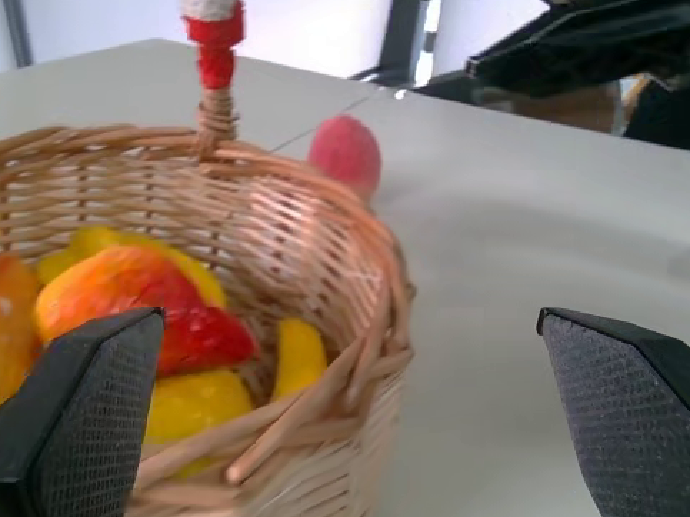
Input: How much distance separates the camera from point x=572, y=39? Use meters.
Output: Looks like 0.163 meters.
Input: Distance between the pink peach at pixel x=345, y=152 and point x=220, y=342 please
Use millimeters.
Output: That's roughly 252 millimeters.
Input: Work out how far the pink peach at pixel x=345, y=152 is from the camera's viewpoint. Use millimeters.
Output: 422 millimeters, roughly.
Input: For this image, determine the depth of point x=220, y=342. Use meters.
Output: 0.200 meters.
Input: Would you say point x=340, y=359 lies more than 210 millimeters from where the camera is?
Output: No
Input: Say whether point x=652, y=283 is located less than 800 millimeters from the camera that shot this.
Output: Yes
